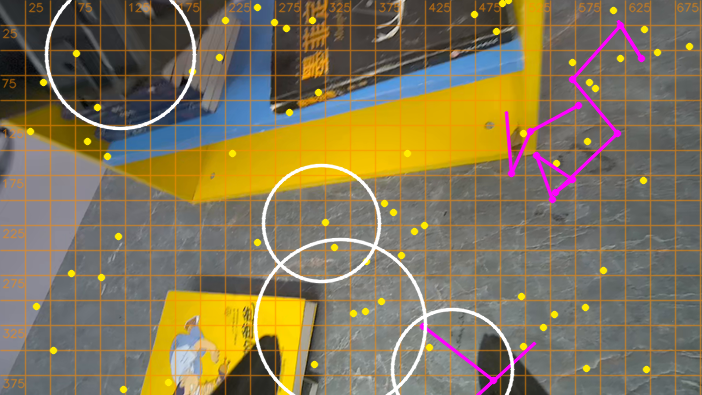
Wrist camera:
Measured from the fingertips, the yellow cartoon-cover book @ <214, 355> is 35.8 centimetres away.
